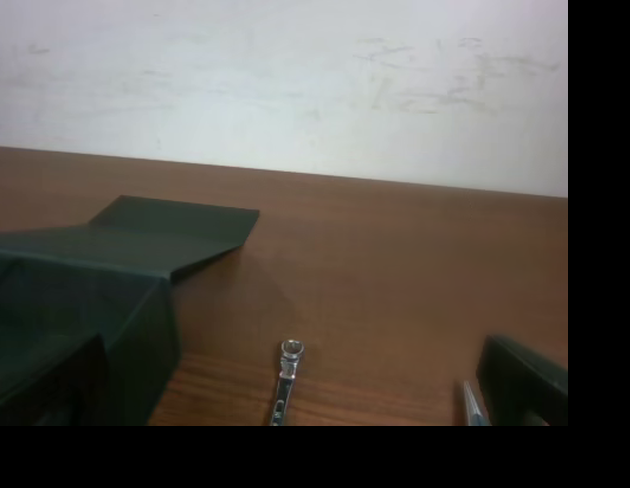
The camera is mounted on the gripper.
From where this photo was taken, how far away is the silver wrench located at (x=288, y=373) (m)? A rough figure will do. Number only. 0.30
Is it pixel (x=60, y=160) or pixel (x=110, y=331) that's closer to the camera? pixel (x=110, y=331)
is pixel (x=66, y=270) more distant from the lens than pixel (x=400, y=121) no
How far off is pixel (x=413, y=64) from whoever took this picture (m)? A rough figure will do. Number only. 0.55
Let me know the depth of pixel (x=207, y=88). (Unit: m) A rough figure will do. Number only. 0.61
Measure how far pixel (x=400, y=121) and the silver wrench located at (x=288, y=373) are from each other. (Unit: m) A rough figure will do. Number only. 0.43
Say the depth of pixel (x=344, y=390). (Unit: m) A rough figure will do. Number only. 0.29
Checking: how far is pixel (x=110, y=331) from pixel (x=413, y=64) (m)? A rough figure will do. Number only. 0.51
